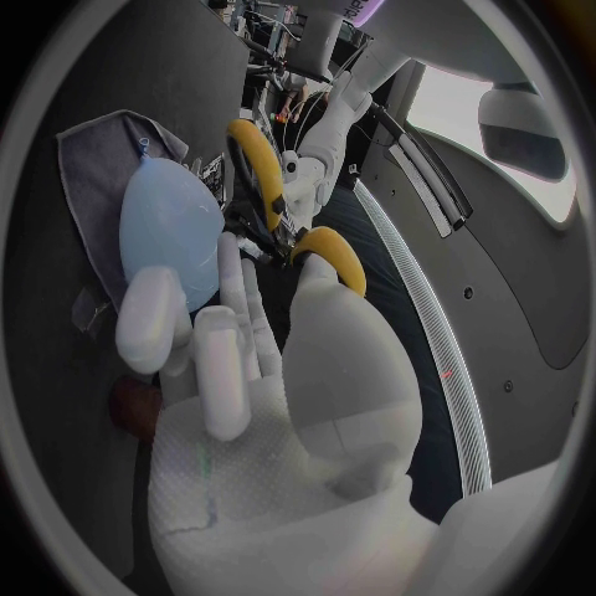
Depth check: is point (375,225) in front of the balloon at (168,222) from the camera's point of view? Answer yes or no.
No
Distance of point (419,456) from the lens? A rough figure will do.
64 centimeters from the camera.
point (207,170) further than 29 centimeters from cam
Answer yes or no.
Yes
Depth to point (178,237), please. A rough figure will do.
Close to 17 centimeters.
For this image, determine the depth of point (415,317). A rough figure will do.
It's roughly 130 centimeters from the lens.
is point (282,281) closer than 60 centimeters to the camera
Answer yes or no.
No
